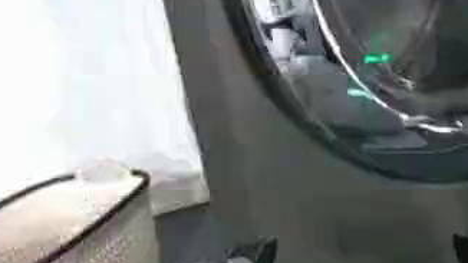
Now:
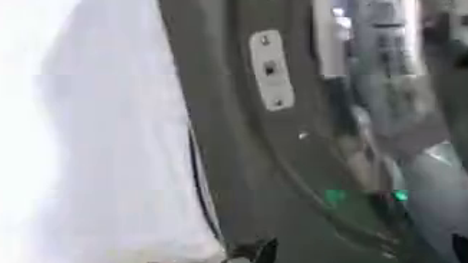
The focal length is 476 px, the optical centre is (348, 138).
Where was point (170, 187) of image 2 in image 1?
[158, 98]
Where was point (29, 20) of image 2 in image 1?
out of view
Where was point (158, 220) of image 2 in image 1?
[146, 130]
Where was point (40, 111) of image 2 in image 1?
[25, 8]
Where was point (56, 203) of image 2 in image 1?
[43, 105]
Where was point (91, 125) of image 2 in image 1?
[78, 28]
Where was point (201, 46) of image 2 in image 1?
out of view
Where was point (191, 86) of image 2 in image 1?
out of view
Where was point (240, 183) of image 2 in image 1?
[215, 83]
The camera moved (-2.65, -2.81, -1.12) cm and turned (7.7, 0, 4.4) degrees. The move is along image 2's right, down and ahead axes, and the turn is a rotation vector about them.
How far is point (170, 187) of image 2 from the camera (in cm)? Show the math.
In image 1: (158, 98)
Lens distortion: small
Without the rotation = (158, 98) rotated by (-7.7, 0, -4.4) degrees = (158, 177)
Shift in x = 158 - 170 = -12 px
Pixels from centre = 158 - 348 = -190 px
Depth = (focal length * move right - pixels from centre * move ahead) / shift = (476 * (-2.65) - (-190) * (-1.12)) / (-12) = (-1261.4 - 212.8) / (-12) = -1474.2 / (-12) = 122.9 cm
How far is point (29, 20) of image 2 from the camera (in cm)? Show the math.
In image 1: out of view, so can't triangulate
Estimated depth: about 108.0 cm
